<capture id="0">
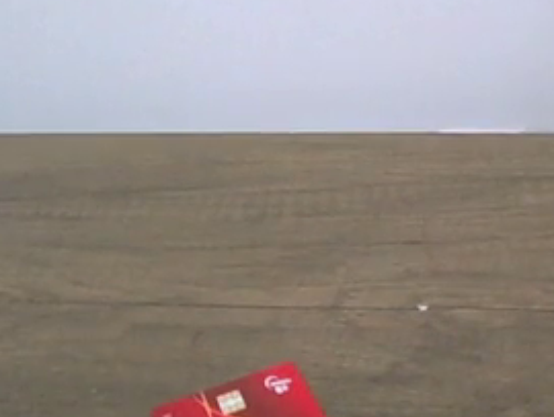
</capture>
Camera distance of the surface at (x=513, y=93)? 482 mm
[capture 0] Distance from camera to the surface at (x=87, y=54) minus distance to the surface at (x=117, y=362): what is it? 228 mm
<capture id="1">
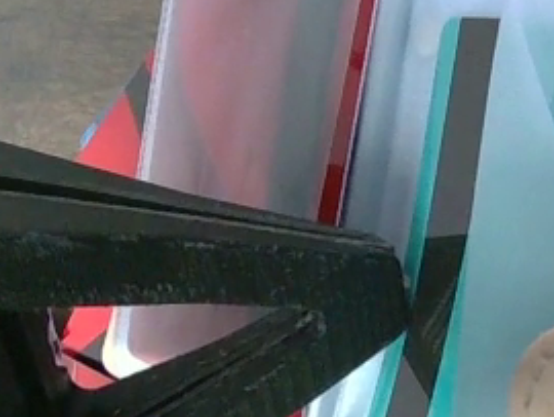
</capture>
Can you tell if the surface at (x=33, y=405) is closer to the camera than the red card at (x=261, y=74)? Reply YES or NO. YES
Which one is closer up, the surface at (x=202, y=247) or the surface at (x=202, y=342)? The surface at (x=202, y=247)
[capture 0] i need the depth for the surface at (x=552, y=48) 462 mm
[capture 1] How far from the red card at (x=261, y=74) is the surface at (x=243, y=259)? 57 mm
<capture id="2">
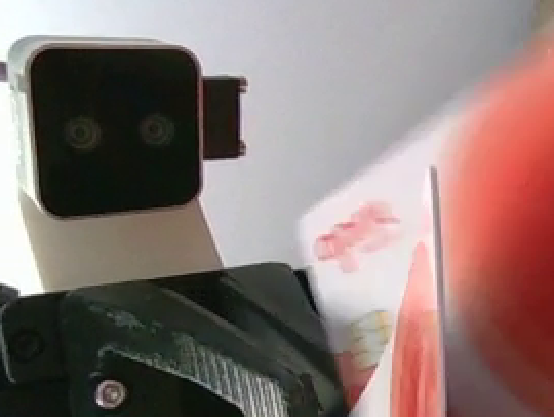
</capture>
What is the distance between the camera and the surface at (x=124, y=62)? 208 mm
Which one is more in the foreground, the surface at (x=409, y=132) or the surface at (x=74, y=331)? The surface at (x=74, y=331)
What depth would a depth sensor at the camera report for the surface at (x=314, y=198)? 668 mm
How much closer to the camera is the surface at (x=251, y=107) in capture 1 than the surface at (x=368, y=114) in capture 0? 350 mm
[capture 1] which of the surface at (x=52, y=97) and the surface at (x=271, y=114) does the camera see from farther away The surface at (x=52, y=97)
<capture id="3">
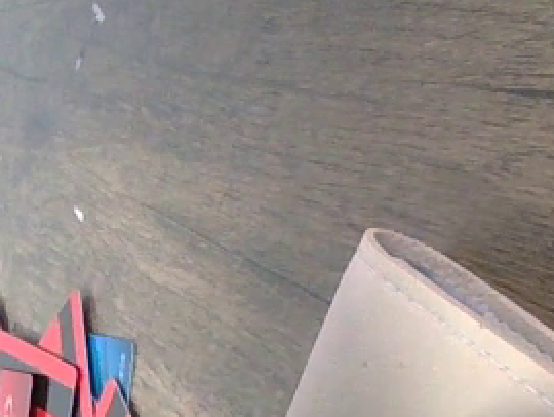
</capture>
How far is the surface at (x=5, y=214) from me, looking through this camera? 360 mm
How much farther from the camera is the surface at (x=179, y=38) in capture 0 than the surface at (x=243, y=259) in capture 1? 408 mm
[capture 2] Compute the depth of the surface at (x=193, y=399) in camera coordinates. 192 mm
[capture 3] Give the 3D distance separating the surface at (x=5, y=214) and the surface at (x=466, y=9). 269 mm
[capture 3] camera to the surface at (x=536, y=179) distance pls 115 mm
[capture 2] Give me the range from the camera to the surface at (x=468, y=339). 118 mm
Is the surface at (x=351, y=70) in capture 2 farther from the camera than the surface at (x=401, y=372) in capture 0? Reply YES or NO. YES
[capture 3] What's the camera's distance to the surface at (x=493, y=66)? 127 mm
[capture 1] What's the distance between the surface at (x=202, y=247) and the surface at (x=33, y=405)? 39 mm
